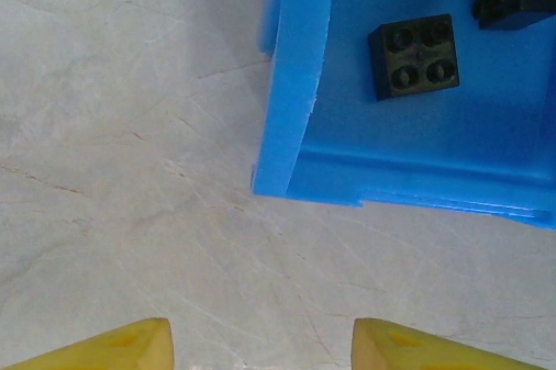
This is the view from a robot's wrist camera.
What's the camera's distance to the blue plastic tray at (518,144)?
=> Roughly 0.206 metres
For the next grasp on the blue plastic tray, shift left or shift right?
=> Right
